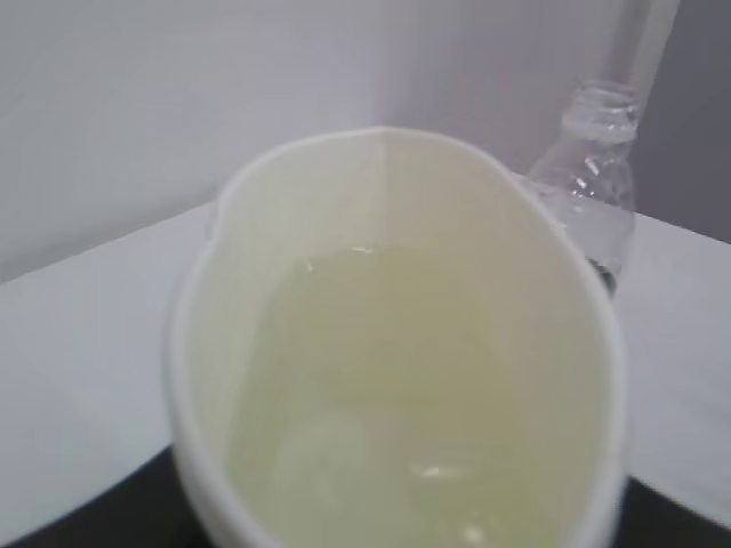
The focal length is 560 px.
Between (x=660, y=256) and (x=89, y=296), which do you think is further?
(x=660, y=256)

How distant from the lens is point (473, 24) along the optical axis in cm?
66.6

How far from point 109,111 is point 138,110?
0.068ft

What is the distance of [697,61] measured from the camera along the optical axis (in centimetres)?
128.5

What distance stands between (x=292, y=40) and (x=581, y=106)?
0.291 metres

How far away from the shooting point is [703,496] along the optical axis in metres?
0.274

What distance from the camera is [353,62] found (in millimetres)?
531

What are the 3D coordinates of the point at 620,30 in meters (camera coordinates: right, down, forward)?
(0.477, -0.422, 1.061)

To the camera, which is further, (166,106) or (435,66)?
(435,66)

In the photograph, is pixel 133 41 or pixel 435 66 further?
pixel 435 66

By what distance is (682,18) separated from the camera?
49.69 inches

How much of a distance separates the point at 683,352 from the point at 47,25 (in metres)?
0.431

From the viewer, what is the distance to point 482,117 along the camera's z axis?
801 millimetres

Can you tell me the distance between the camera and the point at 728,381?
0.345 metres

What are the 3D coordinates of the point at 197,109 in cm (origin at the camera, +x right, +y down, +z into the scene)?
(-12.5, -10.9, 42.1)

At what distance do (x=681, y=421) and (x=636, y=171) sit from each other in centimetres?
131.2

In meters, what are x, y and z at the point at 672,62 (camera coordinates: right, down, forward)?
(0.709, -0.447, 1.311)

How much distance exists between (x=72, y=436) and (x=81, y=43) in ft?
0.731

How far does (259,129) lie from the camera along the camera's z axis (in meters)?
0.479

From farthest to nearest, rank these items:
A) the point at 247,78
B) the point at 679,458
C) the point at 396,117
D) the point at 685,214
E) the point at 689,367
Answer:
the point at 685,214 → the point at 396,117 → the point at 247,78 → the point at 689,367 → the point at 679,458

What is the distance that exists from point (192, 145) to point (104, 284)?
127 mm

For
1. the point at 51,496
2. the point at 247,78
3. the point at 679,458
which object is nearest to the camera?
the point at 51,496

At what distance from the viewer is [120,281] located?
1.231 feet
